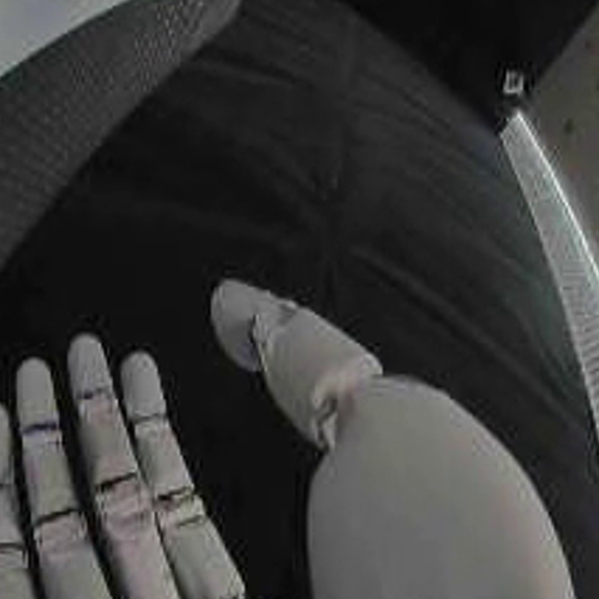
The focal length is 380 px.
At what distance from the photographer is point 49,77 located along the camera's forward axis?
20.5cm

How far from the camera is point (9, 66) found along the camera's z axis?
0.161 m

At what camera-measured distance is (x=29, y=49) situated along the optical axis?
0.172 m

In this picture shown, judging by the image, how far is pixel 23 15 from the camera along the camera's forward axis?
6.07 inches

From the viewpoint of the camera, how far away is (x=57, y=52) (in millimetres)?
202
